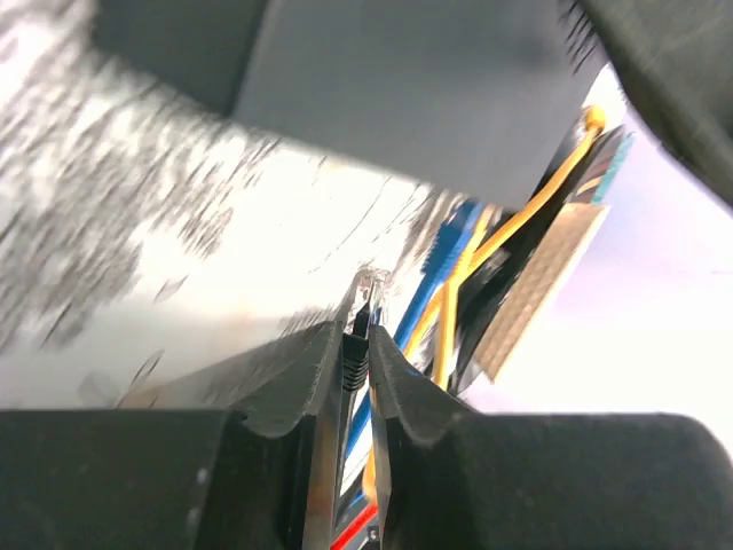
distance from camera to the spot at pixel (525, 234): 24.3cm
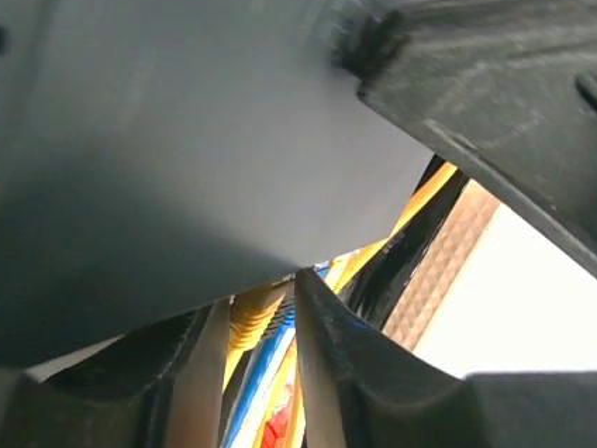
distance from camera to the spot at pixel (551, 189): 11.0cm
